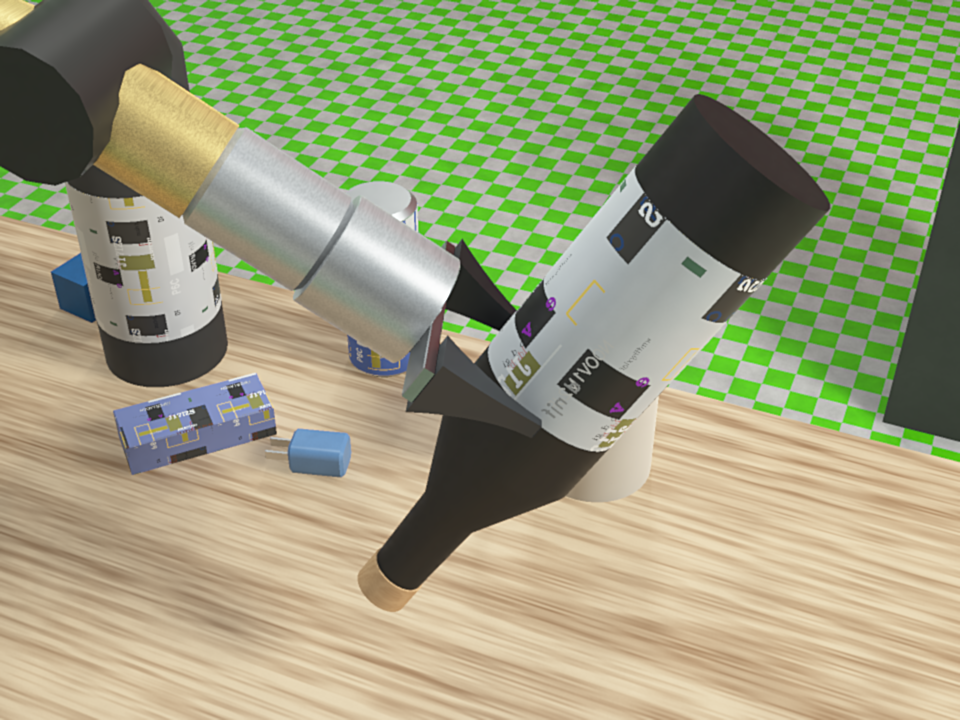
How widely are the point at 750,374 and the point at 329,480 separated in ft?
4.929

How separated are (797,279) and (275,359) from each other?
169.7 cm

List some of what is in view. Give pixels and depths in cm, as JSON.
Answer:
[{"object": "box", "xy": [194, 423], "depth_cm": 85.0}, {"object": "bottle", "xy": [609, 330], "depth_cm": 56.4}]

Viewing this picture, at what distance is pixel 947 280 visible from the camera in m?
1.938

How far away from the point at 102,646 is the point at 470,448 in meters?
0.277

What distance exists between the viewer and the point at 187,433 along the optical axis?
2.774 ft

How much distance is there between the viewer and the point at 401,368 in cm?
92.0

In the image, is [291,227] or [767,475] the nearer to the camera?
[291,227]

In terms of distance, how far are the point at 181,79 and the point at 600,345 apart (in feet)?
1.241

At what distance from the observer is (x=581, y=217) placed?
103.48 inches

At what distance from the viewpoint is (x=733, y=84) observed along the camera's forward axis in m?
3.087

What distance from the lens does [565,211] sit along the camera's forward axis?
2.646 meters

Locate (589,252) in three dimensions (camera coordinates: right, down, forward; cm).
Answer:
(4.8, -4.7, 57.0)

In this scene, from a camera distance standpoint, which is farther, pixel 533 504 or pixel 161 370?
pixel 161 370

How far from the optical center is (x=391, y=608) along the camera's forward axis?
675 millimetres

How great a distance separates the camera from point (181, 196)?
55.7cm

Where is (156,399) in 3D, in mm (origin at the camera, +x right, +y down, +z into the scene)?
(-216, 26, 869)

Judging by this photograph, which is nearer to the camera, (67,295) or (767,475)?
(767,475)
